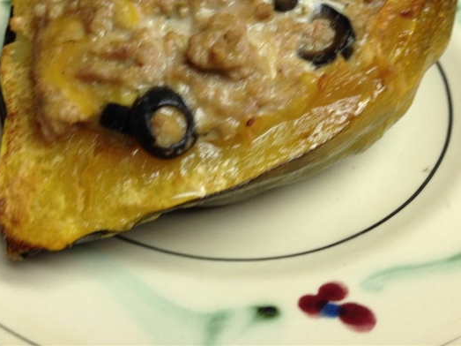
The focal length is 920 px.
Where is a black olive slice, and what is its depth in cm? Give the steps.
Location: (147, 115)
Edge pixels: (145, 93), (177, 155)
Span in the image = √((177 − 145)² + (155 − 93)²) = 70 px
Actual span ≈ 1.8 cm
Depth = focal length × actual span / span in the image = 920 × 1.8 / 70 = 23.7 cm
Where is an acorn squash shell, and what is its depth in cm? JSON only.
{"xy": [215, 172], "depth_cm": 23.9}
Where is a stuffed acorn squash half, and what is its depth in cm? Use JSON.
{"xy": [211, 37], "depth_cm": 24.1}
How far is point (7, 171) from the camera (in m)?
0.242
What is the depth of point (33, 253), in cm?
23.1
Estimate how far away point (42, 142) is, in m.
0.246
